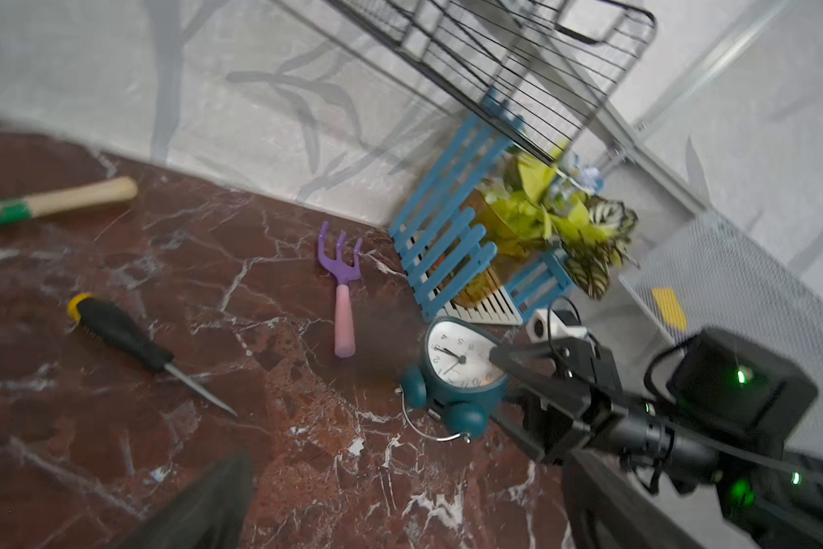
Is the screwdriver at (x=101, y=318) the wrong answer to 'which is more to the left in this image, the screwdriver at (x=101, y=318) or the pink handle at (x=343, y=297)?' -> no
Which image direction, left or right, takes a centred tool away from the screwdriver at (x=101, y=318)? -> right
If this photo were flipped upside down, would the alarm at (x=457, y=385) appear above the pink handle at (x=343, y=297)? -> yes
Flicking between left and right images of a stereo camera here, which would appear to jump more: the pink handle at (x=343, y=297) or the screwdriver at (x=101, y=318)? -> the screwdriver
Dragging both straight at the camera, does the pink handle at (x=343, y=297) reach it after the screwdriver at (x=101, y=318)? -> yes
